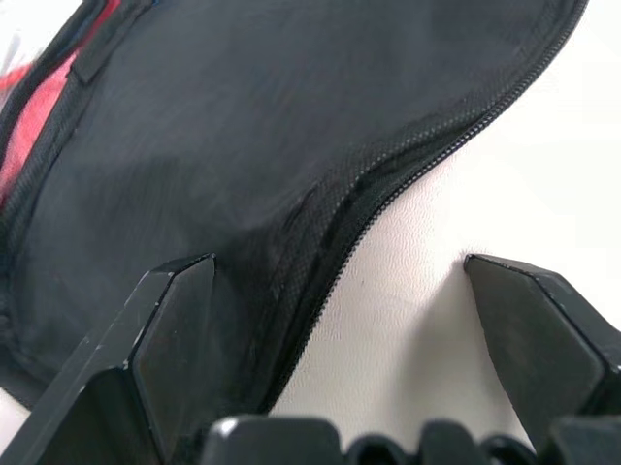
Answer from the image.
Could you estimate how far the spot at <237, 374> is from the camera? In inches, please. Tell me briefly. -> 3.8 inches.
Tell me the distance between the camera and the spot at <250, 96>. In inches, please. Answer in a sentence. -> The spot at <250, 96> sits about 5.2 inches away.
How far is the spot at <18, 101> beyond the black fabric at <244, 146> as seen from the camera? In inches, please. Tell me briefly. -> By about 2.1 inches.
Please give distance of the black fabric at <244, 146> from the spot at <237, 374>. In inches, please. Tell me briefly. -> Approximately 2.7 inches.
With the spot at <65, 344> as zero, what's the depth of the spot at <78, 96>? In inches, please. Tell me briefly. -> Around 1.6 inches, I think.
Calculate the distance from the spot at <250, 96> to the spot at <249, 274>. In inches, please. Tell me briefly. -> Best guess: 2.6 inches.
